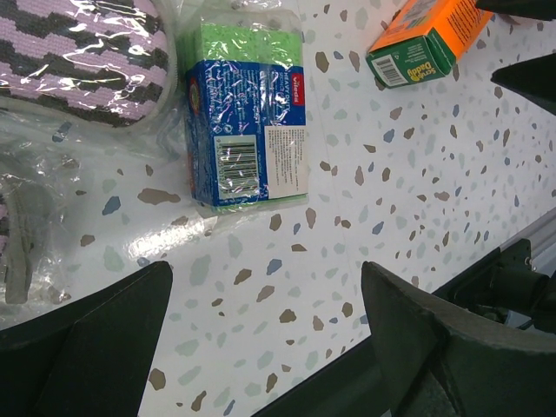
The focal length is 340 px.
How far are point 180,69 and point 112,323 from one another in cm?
19.9

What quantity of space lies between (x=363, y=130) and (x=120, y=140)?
0.23 meters

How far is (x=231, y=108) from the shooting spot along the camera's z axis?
0.697 ft

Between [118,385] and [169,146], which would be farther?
[169,146]

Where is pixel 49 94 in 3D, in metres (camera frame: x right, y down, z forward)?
(-0.123, -0.061, 0.175)

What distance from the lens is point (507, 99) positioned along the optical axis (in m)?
0.48

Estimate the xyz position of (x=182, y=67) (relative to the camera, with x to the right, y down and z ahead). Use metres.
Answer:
(-0.070, -0.100, 0.234)

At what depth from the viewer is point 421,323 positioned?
0.09 metres

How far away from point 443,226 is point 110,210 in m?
0.39

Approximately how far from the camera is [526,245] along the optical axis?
21.23 inches

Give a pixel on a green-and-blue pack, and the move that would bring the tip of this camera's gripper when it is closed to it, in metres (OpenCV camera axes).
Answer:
[248,130], offset (-0.014, -0.077, 0.072)

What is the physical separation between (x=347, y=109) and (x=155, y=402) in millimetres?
319

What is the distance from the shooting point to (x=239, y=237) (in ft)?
0.98

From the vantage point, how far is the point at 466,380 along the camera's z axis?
66mm

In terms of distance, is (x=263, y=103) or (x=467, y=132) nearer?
(x=263, y=103)

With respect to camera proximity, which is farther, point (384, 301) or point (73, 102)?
point (73, 102)

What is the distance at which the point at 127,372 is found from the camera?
0.343 ft

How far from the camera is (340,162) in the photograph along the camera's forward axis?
343 mm
